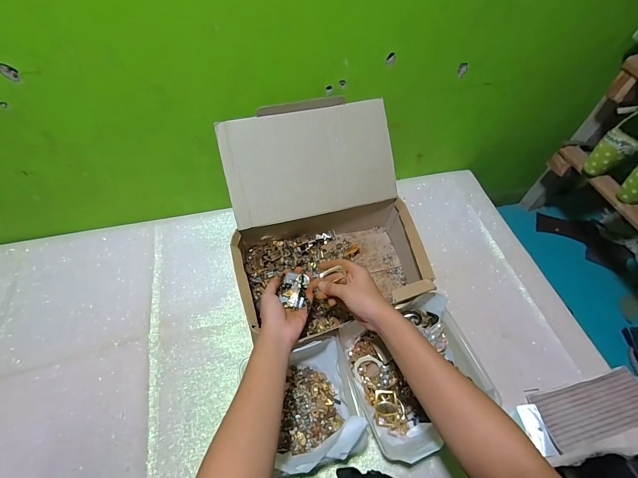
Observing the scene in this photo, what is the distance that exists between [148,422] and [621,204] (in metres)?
0.95

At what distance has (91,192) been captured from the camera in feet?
2.09

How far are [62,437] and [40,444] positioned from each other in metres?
0.03

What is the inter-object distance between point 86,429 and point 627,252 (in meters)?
1.28

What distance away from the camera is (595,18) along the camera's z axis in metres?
0.59

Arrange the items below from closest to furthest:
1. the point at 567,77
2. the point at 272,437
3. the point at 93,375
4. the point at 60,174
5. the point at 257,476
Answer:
the point at 257,476 < the point at 272,437 < the point at 93,375 < the point at 60,174 < the point at 567,77

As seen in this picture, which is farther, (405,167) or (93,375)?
(405,167)

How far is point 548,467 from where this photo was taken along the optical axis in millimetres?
290

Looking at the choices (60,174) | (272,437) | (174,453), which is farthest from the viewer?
(60,174)

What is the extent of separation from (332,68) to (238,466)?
0.57m

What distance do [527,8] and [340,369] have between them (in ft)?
2.28

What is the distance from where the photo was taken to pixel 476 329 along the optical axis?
590 millimetres

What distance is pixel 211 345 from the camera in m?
0.56

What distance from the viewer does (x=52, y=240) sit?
0.68m

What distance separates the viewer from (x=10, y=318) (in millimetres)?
583

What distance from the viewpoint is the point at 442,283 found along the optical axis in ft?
2.12

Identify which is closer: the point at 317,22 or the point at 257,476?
the point at 257,476

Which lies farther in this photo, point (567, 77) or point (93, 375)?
point (567, 77)

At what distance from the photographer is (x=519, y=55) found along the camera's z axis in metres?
0.61

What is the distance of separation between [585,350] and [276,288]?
55.6 cm

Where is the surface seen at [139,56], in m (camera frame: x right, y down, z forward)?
(-0.261, -0.266, 0.461)

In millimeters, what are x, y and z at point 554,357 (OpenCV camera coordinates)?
(415, 209, 556)

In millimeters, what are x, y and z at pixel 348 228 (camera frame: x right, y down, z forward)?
(66, -24, 704)
